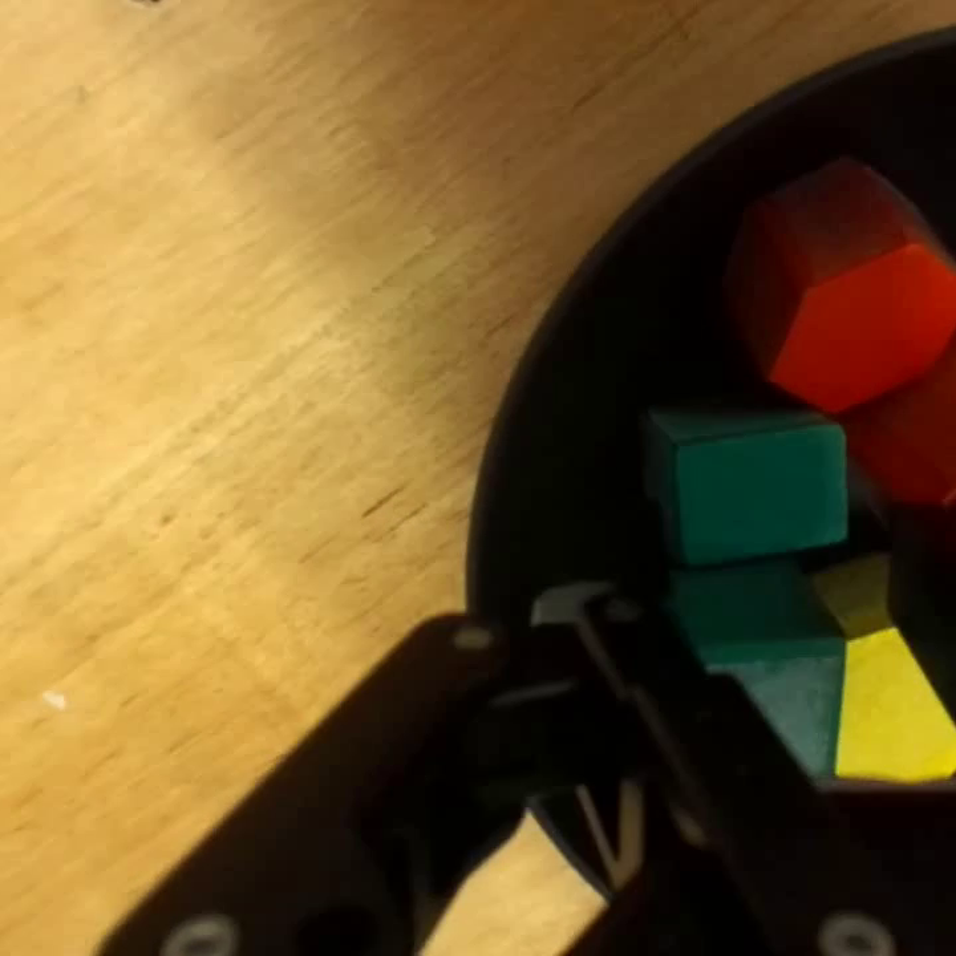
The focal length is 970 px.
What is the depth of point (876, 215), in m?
0.166
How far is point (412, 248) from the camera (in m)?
0.200
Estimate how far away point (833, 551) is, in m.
0.214
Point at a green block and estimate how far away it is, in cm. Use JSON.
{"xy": [742, 466], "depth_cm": 17.2}
